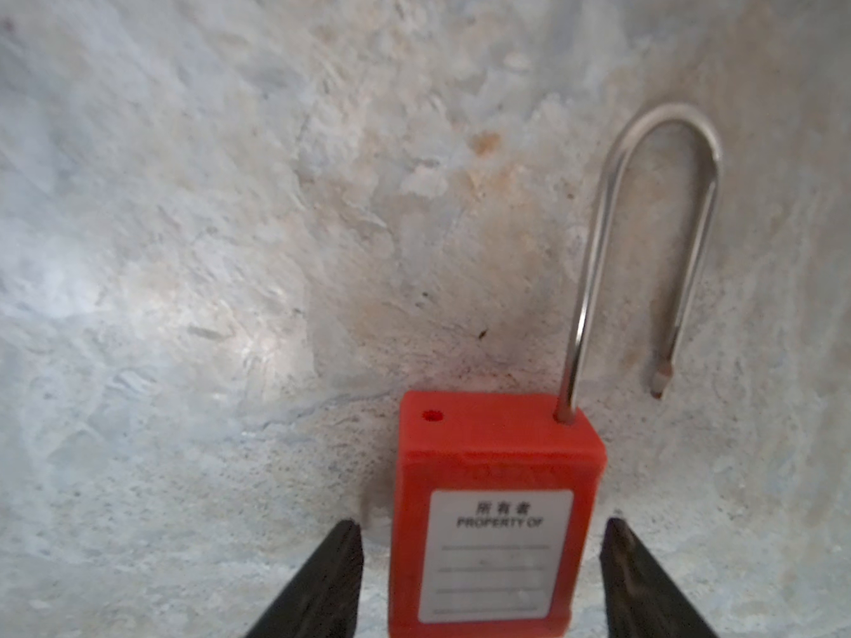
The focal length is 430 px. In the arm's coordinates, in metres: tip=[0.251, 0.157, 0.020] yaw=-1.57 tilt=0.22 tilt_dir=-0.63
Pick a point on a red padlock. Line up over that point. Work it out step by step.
Red padlock: at (502, 458)
Going straight down, the gripper lands at: (465, 546)
Offset right in the image ≈ 0.006 m
Offset up in the image ≈ 0.028 m
Image right, in the arm's axes = (cos(yaw), sin(yaw)) = (cos(-1.57), sin(-1.57)) = (0.001, -1.000)
Image up, in the arm's axes = (-sin(yaw), cos(yaw)) = (1.000, 0.001)
Move = offset right * image right + offset up * image up = 0.006 * (0.001, -1.000) + 0.028 * (1.000, 0.001) = (0.028, -0.006) m
Target = tip + move = (0.251, 0.157) + (0.028, -0.006) = (0.279, 0.151) m
Length of the move = sqrt(0.028^2 + (-0.006)^2) = 0.029 m
Lined up before the move (within 0.02 m)? 0.029 >= 0.02, so no
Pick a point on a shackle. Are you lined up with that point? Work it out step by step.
Shackle: at (667, 112)
Going straight down, the gripper lands at: (465, 546)
Offset right in the image ≈ 0.040 m
Offset up in the image ≈ 0.085 m
Image right, in the arm's axes = (cos(yaw), sin(yaw)) = (cos(-1.57), sin(-1.57)) = (0.001, -1.000)
Image up, in the arm's axes = (-sin(yaw), cos(yaw)) = (1.000, 0.001)
Move = offset right * image right + offset up * image up = 0.040 * (0.001, -1.000) + 0.085 * (1.000, 0.001) = (0.085, -0.040) m
Target = tip + move = (0.251, 0.157) + (0.085, -0.040) = (0.336, 0.117) m
Length of the move = sqrt(0.085^2 + (-0.040)^2) = 0.094 m
Lined up (within 0.02 m)? 0.094 >= 0.02, so no
